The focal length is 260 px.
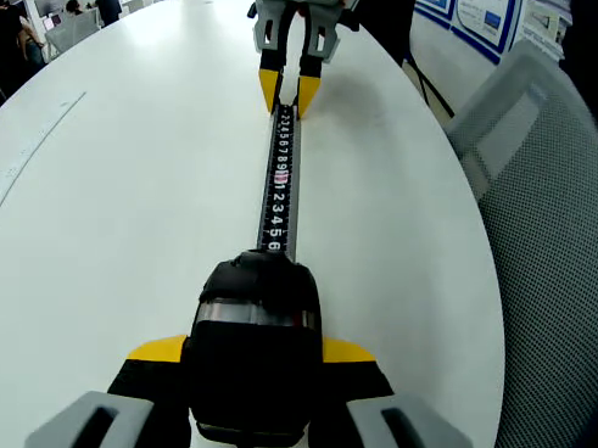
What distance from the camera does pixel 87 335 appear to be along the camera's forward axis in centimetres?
11.8

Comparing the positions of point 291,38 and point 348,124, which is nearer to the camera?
point 348,124

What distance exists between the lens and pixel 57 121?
249mm

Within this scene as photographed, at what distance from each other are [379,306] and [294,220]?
84mm

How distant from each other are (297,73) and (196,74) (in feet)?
0.482

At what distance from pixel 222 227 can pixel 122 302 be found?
90 mm

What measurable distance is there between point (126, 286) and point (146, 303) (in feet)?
0.072

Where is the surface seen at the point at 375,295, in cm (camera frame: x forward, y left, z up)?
(16.1, -5.2, -4.7)

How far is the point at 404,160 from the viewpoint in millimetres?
236

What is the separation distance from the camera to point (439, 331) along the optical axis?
149mm

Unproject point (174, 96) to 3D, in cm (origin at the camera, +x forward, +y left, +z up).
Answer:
(27.1, 15.4, 16.5)

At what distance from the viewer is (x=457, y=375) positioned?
132 mm

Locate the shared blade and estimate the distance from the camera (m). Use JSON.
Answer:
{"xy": [280, 186], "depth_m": 0.197}

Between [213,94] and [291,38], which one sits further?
[291,38]

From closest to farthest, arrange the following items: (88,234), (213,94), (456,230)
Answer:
(88,234)
(456,230)
(213,94)

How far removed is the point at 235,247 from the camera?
169 millimetres

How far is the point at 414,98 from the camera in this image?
0.321 metres

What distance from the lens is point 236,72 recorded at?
0.312m
